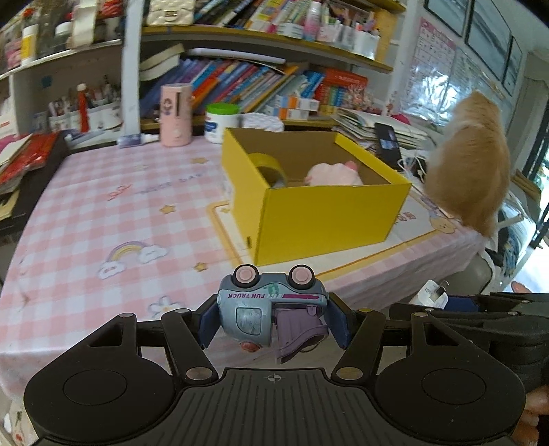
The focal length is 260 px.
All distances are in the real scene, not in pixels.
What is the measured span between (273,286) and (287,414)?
7.8cm

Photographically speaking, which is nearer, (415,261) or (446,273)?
(415,261)

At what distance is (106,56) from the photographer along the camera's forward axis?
0.577m

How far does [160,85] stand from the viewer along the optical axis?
1.978ft

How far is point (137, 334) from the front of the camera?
7.7 centimetres

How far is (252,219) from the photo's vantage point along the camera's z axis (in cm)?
30.8

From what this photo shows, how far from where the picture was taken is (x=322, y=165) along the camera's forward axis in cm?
42.7

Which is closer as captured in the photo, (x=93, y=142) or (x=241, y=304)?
(x=241, y=304)

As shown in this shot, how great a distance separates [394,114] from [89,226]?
3.804 feet

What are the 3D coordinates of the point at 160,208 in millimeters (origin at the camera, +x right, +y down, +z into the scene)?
(-192, -48, 395)

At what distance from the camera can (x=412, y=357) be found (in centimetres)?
6.2

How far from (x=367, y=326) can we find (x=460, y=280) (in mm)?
939

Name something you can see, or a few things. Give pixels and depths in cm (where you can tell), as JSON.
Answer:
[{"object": "white jar", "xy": [221, 122]}, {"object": "orange cat", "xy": [470, 165], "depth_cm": 47.6}, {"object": "yellow tape roll", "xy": [269, 168], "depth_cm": 39.2}, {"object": "pink plush", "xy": [335, 173], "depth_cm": 40.0}, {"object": "pink cylinder", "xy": [176, 115], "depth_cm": 54.3}, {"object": "pink checked tablecloth", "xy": [103, 213], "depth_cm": 36.3}]

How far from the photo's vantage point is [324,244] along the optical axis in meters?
0.354

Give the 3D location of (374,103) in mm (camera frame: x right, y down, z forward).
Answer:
(416, -564, 922)

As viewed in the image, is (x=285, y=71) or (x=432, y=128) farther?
(x=432, y=128)

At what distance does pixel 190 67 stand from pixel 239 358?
2.475 feet

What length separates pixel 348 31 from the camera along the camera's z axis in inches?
24.54
